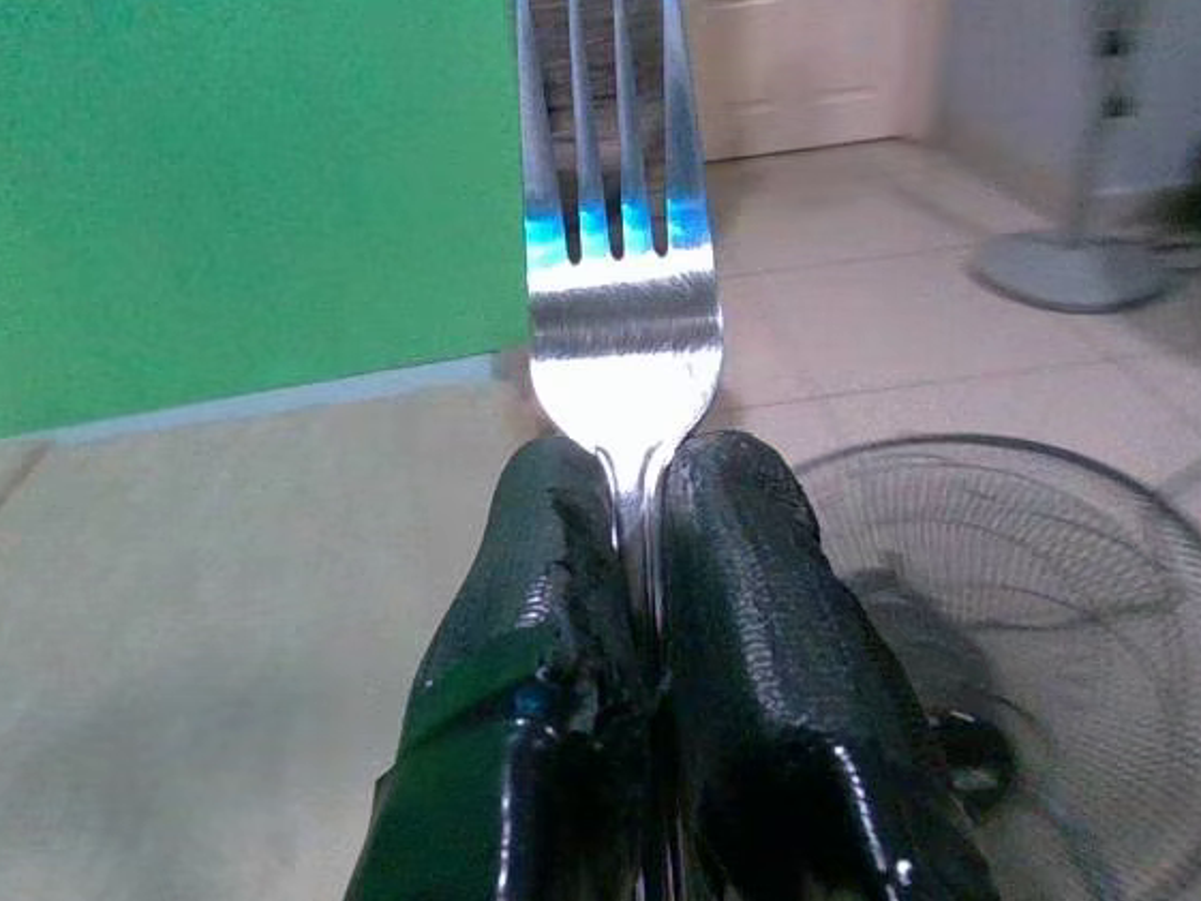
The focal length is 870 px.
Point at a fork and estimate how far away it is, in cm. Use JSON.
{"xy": [624, 319], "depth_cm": 10.8}
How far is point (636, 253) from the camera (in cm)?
11.2
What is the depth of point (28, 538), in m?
0.380
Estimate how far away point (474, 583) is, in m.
0.071
